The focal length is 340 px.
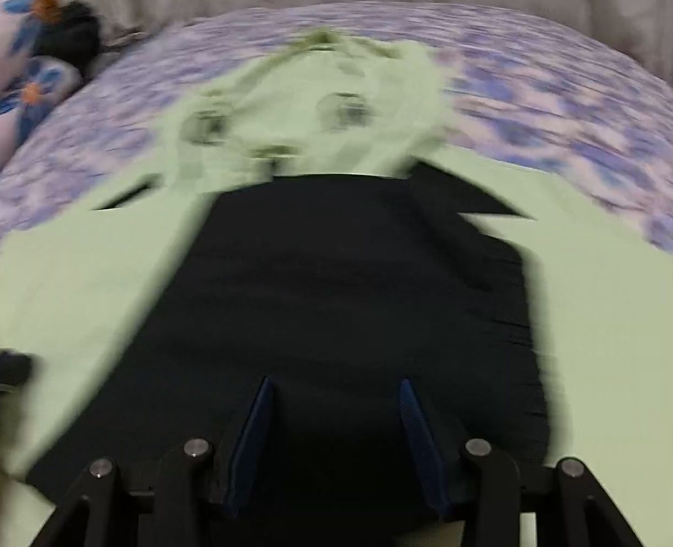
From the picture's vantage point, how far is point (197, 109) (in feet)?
0.824

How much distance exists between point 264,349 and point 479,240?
4.48 inches

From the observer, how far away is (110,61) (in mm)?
808

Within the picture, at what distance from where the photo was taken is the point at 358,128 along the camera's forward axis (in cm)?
21.8

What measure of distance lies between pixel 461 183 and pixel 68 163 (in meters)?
0.475

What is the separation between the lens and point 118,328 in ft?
0.484

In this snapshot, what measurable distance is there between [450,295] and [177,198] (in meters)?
0.186

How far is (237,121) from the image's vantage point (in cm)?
24.7

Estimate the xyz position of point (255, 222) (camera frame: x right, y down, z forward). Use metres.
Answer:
(-0.042, -0.027, 0.171)

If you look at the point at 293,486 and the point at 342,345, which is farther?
the point at 342,345

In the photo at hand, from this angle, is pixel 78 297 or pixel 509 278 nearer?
pixel 509 278

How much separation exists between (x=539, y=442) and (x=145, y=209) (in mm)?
266

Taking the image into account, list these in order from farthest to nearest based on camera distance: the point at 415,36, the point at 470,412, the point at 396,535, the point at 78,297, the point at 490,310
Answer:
the point at 415,36 > the point at 78,297 > the point at 490,310 > the point at 470,412 > the point at 396,535

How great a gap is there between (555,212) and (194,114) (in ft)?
0.931

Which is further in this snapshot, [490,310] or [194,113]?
[194,113]

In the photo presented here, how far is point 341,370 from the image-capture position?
12.1 centimetres

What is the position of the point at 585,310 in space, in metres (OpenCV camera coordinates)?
(0.125, 0.016, 0.133)

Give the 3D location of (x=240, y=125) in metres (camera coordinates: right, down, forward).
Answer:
(-0.077, -0.122, 0.246)

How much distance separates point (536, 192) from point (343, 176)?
0.124m

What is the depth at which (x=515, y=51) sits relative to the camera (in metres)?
0.378

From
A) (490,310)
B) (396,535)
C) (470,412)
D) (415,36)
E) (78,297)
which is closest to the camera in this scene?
(396,535)

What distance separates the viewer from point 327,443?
0.346ft

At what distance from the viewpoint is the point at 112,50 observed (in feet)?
2.636
